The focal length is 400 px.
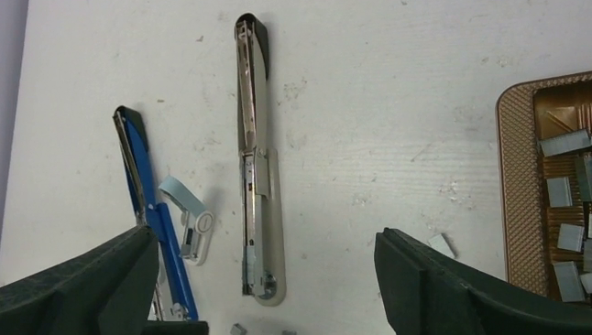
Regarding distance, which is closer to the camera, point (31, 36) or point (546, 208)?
point (546, 208)

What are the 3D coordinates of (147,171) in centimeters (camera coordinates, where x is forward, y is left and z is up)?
(47.6, 18.2, -0.5)

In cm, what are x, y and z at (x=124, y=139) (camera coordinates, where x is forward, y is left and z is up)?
(48.3, 21.3, 3.4)

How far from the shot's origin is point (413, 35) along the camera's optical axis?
343 millimetres

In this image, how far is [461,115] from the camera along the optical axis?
1.038ft

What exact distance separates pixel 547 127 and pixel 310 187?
7.51 inches

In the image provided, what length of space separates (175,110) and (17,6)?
1.571 feet

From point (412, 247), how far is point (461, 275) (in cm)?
2.3

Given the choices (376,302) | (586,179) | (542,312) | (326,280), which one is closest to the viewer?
(542,312)

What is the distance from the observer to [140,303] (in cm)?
12.3

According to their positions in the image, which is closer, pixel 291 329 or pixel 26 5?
pixel 291 329

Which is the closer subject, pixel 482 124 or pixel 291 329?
pixel 482 124

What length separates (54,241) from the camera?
1.943 feet

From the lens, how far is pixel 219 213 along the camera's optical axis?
1.408ft

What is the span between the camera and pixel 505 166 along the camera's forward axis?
0.832 feet

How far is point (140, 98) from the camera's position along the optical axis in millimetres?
518

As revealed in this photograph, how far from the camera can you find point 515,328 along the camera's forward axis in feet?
0.214

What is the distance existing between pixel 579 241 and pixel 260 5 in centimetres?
35.4

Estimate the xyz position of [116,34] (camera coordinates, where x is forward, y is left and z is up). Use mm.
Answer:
(559, 256, 190)

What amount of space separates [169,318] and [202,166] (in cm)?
17.1

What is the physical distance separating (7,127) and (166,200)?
449 mm

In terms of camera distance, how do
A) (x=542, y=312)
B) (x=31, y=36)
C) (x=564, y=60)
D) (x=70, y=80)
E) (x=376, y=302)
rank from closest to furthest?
(x=542, y=312)
(x=564, y=60)
(x=376, y=302)
(x=70, y=80)
(x=31, y=36)

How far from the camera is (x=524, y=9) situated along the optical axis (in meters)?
0.303
